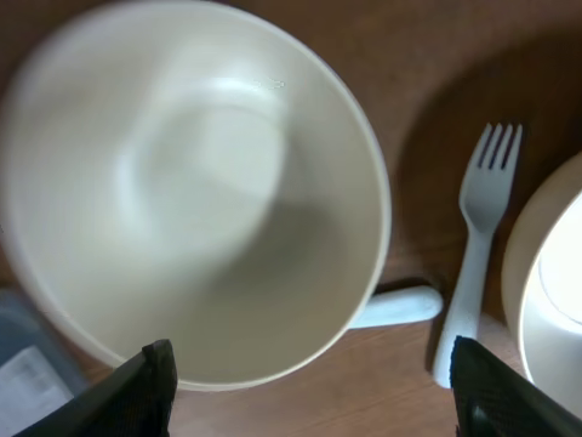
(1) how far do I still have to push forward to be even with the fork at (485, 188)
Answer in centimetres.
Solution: About 13.5 cm.
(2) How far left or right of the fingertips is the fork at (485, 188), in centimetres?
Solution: 10.1 cm to the right, approximately.
